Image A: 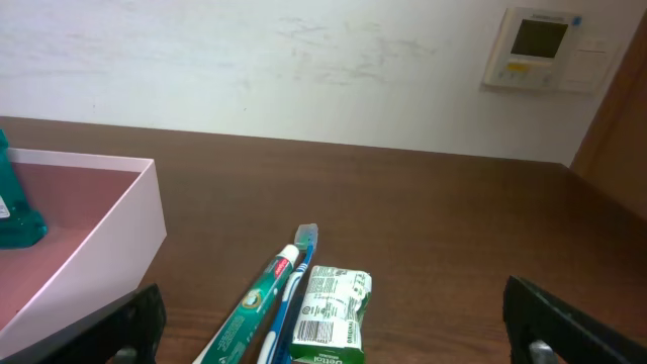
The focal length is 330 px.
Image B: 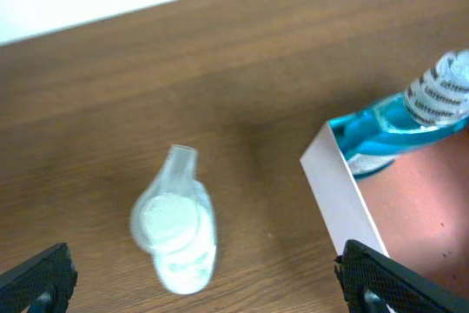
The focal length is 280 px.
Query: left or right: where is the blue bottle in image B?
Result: Right.
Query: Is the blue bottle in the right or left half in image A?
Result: Left.
